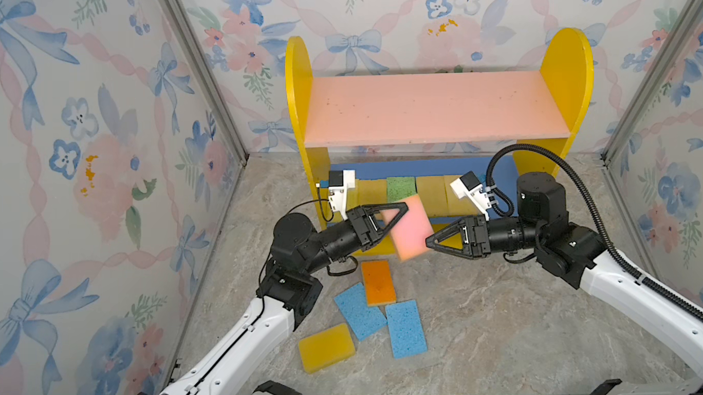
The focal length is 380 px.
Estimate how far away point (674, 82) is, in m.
0.981
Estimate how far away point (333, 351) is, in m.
0.842
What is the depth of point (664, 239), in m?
1.018
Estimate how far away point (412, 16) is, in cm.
92.9
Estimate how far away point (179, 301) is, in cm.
93.6
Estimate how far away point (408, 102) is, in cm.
75.9
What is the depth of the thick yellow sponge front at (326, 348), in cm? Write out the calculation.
Actual span ≈ 11.7 cm
Opposite edges: (299, 357), (352, 339)
Span in pixels = √((352 - 299)² + (357 - 339)²) = 56 px
Depth = focal length · actual span / span in pixels = 380 · 11.7 / 56 = 79.4 cm
